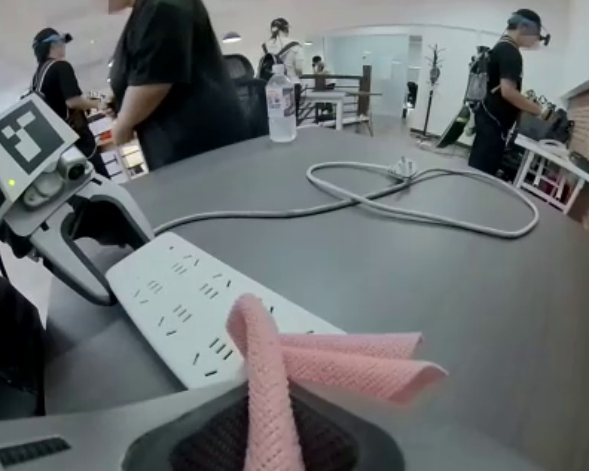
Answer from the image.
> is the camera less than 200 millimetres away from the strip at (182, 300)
yes
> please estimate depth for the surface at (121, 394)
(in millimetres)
Looking through the camera, the surface at (121, 394) is about 109 millimetres away.
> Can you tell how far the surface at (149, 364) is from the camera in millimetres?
From the viewpoint of this photo, the surface at (149, 364) is 131 millimetres away.
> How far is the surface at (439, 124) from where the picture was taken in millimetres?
The depth of the surface at (439, 124) is 4145 millimetres.
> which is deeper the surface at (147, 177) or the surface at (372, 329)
Of the surface at (147, 177) and the surface at (372, 329), the more remote from the camera is the surface at (147, 177).
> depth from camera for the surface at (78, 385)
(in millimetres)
Looking through the camera, the surface at (78, 385) is about 106 millimetres away.
